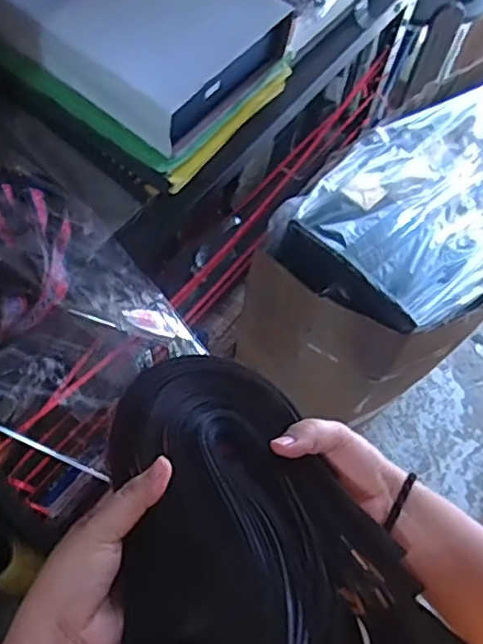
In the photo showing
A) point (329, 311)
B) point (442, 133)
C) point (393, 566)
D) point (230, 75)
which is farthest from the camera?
point (442, 133)

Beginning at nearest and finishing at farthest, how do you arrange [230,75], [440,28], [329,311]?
[230,75] → [329,311] → [440,28]

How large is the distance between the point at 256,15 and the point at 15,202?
1.100ft

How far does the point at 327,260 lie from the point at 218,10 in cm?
33.2

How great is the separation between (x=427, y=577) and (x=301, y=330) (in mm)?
582

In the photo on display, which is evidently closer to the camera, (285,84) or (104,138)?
(104,138)

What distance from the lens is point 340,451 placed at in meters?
0.441

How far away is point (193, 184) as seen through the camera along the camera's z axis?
2.397ft

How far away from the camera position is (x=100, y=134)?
0.704m

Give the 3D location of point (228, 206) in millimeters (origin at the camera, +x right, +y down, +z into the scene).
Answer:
(-24, -197, 1113)

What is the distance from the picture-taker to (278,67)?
78.2 centimetres

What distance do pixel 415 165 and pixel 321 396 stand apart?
1.272 ft

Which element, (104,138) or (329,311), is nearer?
(104,138)

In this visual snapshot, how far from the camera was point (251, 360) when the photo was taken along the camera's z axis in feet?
3.710

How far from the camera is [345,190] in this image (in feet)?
2.997

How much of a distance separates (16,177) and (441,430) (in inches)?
44.61

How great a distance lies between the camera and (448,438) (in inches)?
57.17

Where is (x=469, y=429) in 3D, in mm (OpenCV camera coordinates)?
(503, 242, 1470)

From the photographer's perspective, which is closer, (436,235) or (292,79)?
(292,79)

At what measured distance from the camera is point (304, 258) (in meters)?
0.901

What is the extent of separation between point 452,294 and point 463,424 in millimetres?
698

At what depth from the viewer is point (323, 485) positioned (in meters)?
0.426

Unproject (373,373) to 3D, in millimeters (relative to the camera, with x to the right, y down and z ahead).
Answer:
(188, 76, 940)
